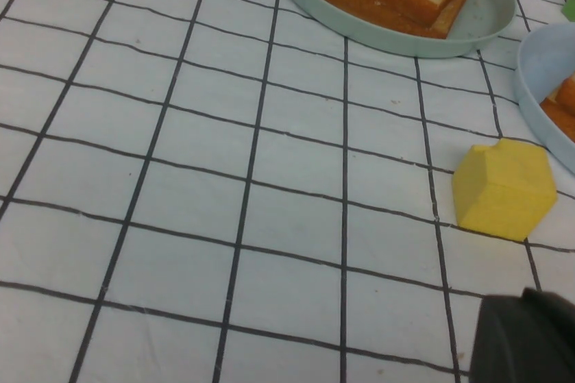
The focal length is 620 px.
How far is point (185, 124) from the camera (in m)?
0.33
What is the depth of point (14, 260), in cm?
24.8
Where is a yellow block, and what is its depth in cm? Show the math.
Location: (504, 180)
Edge pixels: (453, 175), (556, 200)
Span in pixels = √((556 - 453)² + (200 - 175)²) = 106 px
True span ≈ 5.6 cm
Distance from the camera = focal length × true span / span in pixels = 620 × 5.6 / 106 = 32.8 cm
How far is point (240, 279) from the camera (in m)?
0.27
